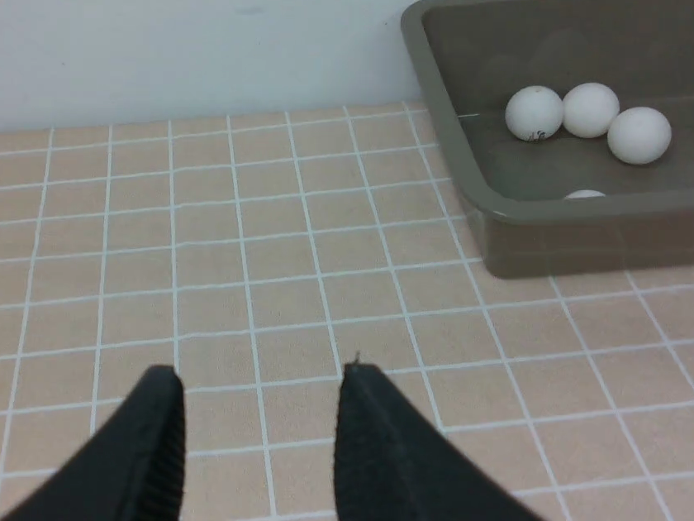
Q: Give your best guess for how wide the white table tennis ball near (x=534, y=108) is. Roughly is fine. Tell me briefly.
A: 4 cm, roughly.
